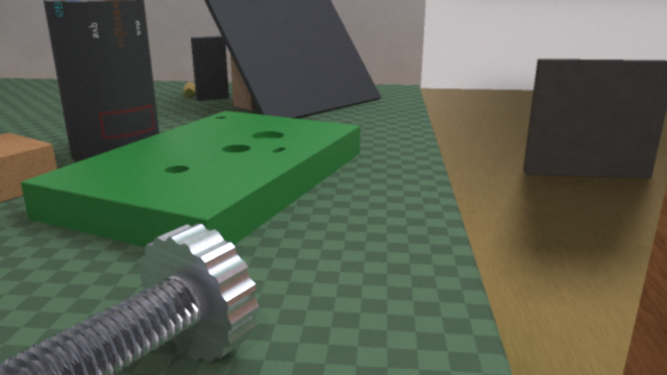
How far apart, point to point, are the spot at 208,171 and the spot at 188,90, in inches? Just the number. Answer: 13.6
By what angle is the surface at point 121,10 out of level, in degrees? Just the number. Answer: 90
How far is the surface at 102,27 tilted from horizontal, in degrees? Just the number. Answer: 90
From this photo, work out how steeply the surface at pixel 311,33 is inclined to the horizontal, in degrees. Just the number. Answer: 52
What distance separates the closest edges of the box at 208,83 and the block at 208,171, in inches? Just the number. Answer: 6.5
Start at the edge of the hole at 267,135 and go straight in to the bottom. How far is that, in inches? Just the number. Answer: 0.2
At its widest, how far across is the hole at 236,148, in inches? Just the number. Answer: 0.8
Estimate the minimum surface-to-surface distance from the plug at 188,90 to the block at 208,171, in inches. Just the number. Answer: 7.2
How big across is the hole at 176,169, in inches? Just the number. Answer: 0.6
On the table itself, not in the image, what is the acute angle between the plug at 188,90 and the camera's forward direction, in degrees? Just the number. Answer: 12
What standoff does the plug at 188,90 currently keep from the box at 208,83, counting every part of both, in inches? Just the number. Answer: 0.4
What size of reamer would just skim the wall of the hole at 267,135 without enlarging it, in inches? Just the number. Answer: 0.9
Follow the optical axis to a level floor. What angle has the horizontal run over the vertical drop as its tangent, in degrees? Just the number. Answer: 69
